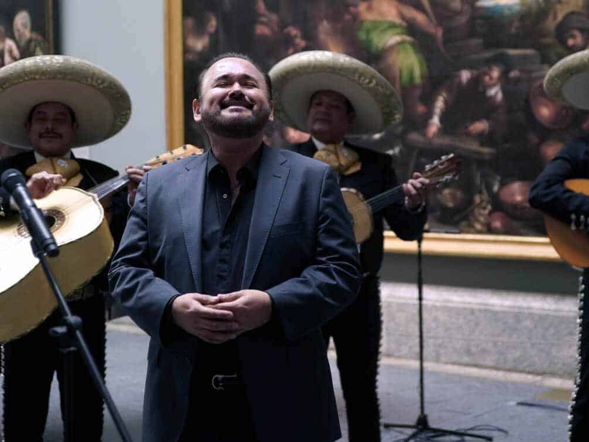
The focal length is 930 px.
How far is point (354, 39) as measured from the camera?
7325mm

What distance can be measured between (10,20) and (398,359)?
536cm

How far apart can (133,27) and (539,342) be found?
4.80 metres

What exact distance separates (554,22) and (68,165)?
371 centimetres

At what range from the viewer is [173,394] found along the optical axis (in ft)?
8.22

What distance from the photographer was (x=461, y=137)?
22.4 feet

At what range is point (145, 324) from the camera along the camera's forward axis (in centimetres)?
247

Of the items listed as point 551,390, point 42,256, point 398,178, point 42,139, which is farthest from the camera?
point 398,178

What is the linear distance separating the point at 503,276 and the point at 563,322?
0.62 metres

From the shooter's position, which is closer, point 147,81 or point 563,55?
point 563,55

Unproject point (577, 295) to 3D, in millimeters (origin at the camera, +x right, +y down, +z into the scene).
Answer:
(1926, 505, 6286)

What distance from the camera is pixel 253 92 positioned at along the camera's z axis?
261 centimetres

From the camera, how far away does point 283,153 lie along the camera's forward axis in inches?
107

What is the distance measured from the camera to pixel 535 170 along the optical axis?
6.49 meters

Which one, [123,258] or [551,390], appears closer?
[123,258]

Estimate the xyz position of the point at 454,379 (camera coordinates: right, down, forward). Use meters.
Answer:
(1.10, 1.09, 6.38)

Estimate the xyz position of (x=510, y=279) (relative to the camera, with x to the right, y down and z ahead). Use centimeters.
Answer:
(155, 42, 663)

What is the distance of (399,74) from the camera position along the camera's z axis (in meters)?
7.10

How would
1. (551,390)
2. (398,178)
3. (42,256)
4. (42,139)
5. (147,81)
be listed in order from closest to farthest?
(42,256), (42,139), (551,390), (398,178), (147,81)

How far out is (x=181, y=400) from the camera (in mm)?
2478

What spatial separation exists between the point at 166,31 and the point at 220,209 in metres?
6.11

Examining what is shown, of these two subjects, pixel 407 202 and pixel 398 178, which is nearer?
pixel 407 202

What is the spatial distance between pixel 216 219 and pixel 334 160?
6.16ft
